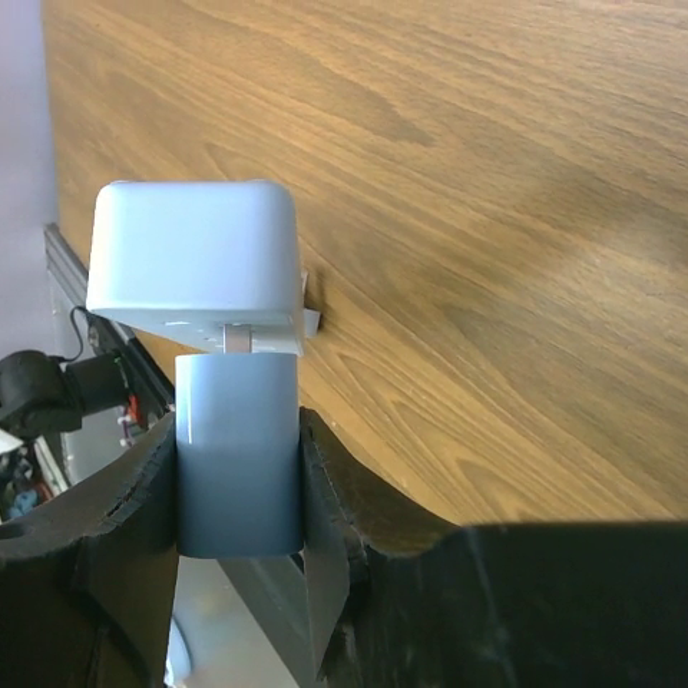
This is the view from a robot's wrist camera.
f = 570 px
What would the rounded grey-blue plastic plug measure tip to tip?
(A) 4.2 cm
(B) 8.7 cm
(A)
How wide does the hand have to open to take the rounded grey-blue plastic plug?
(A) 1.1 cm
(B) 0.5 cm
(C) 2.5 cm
(C)
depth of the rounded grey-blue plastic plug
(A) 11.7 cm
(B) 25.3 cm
(A)
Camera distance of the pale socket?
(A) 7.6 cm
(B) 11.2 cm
(B)
